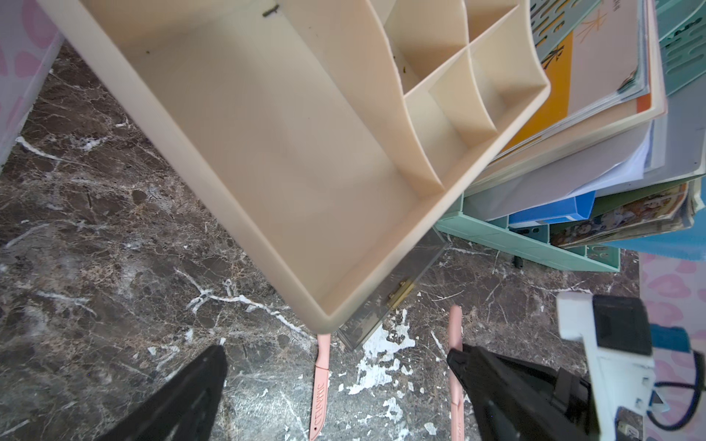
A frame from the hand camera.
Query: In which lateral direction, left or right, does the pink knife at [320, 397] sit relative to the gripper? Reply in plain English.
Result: With the gripper as reference, the pink knife at [320, 397] sits to the left.
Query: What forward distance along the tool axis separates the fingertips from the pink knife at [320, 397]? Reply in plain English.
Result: Along the tool axis, the pink knife at [320, 397] sits beyond the tool tip by 0.133 m.
